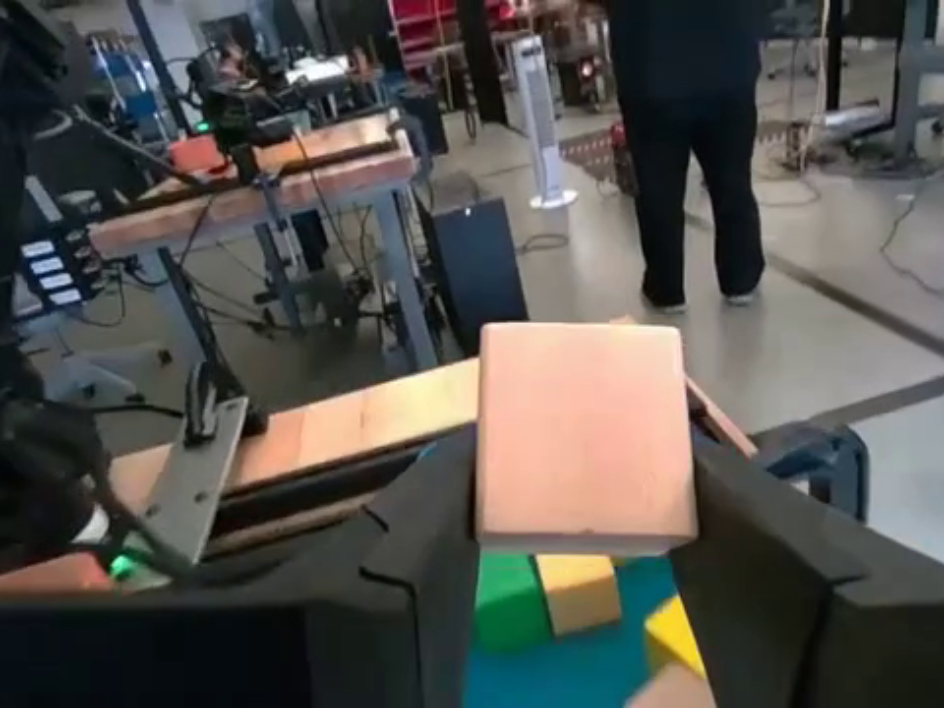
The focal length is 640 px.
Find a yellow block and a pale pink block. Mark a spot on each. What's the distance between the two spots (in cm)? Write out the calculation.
Yellow block: at (577, 583), depth ≈ 26.3 cm
Pale pink block: at (583, 433), depth ≈ 9.2 cm
Offset across the image ≈ 8.5 cm
Depth offset = 26.3 − 9.2 = 17.1 cm
Distance = √(offset across the image² + depth offset²) = √(8.5² + 17.1²) = 19.1 cm
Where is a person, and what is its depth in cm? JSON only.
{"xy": [697, 136], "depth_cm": 193.3}
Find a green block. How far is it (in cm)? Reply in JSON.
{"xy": [504, 598], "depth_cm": 26.6}
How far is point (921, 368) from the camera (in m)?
1.727
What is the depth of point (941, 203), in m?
2.651
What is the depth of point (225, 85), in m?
1.465
